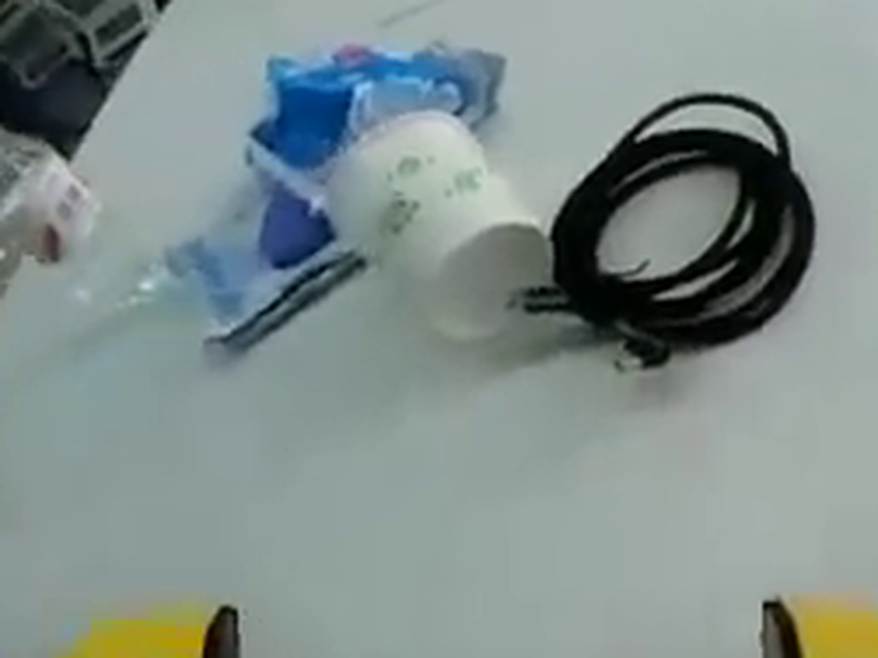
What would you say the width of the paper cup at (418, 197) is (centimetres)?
5 cm
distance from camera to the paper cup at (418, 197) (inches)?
11 in
